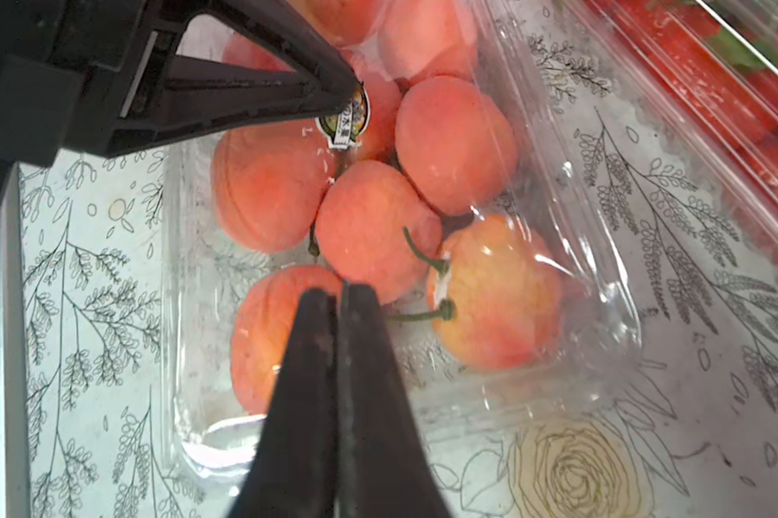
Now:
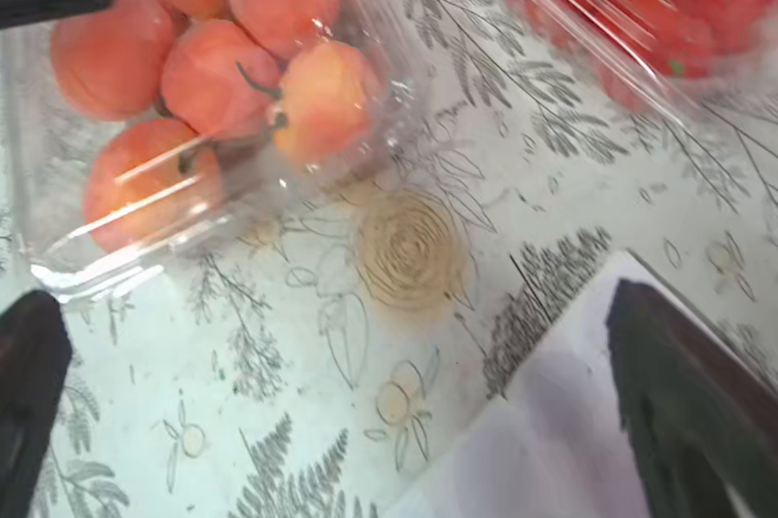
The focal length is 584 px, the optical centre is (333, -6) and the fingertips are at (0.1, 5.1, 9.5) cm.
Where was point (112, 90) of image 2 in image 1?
[269, 228]
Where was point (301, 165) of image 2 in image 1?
[464, 366]
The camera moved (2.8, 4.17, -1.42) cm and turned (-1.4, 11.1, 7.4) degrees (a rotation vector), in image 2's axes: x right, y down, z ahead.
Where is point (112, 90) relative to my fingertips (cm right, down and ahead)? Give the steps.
Match in image 1: (269, 228)
Lens distortion: small
Without the rotation = (269, 228) rotated by (1.4, -11.1, -7.4) degrees = (183, 233)
Shift in y = 233 - 90 = 143 px
Pixels from centre = 233 - (-6) = 239 px
Depth = (focal length * move down - pixels from centre * move ahead) / shift = (584 * 4.17 - 239 * (-1.42)) / 143 = (2435.28 - (-339.38)) / 143 = 2774.66 / 143 = 19.4 cm
Right of the camera ≈ -7.4 cm
Down from the camera ≈ 3.0 cm
Offset = (right, down, depth) - fingertips = (-7.4, 3.0, 19.4) - (0.1, 5.1, 9.5) = (-7.5, -2.1, 9.9) cm
Would the fingertips close on that exact spot? no
